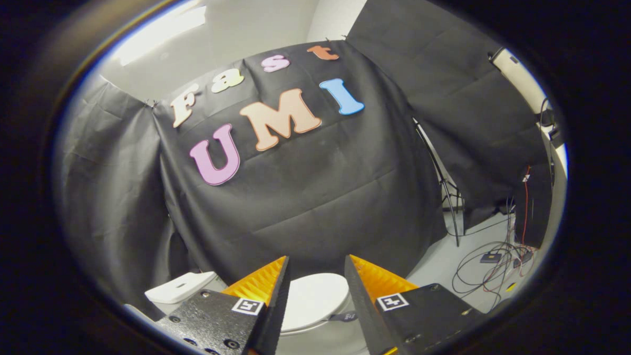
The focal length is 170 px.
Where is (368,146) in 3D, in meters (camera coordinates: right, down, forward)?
(0.245, -0.163, 0.748)

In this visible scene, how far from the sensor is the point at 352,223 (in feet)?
2.238

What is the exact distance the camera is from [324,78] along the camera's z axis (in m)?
0.838

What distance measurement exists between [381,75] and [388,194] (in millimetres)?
922

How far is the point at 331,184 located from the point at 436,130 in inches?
32.82

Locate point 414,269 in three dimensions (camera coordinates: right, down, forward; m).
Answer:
(0.489, 0.525, 0.614)

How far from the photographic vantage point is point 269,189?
708mm

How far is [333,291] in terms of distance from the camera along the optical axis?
1.011 ft

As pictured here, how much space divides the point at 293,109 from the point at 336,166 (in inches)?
15.60

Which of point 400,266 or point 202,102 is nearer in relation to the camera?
point 400,266

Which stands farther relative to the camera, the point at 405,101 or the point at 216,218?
the point at 405,101

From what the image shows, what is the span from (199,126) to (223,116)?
191mm

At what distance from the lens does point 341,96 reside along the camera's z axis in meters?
0.807

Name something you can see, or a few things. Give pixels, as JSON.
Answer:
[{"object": "black light stand", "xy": [442, 182]}, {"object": "dark panel", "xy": [533, 204]}]

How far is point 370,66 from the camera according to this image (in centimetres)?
89.0

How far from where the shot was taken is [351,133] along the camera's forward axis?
76.9cm

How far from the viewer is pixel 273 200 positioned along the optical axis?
0.691 metres
